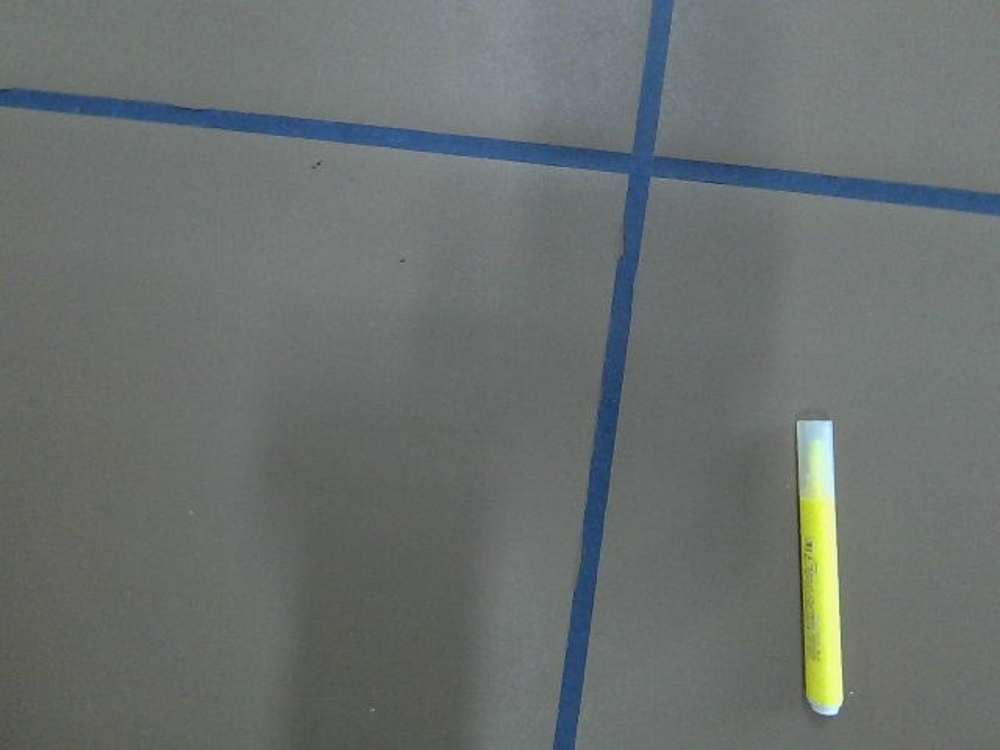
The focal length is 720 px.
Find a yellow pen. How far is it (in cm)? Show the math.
Pixel: (817, 496)
Opposite edges: (814, 420), (825, 714)
Size in the image = √((825 - 814)² + (714 - 420)²) = 294 px
True size ≈ 13.5 cm
Depth = focal length · true size / size in the image = 720 · 13.5 / 294 = 33.1 cm
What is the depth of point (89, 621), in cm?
36.1
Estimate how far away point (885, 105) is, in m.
0.346
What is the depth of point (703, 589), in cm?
34.3
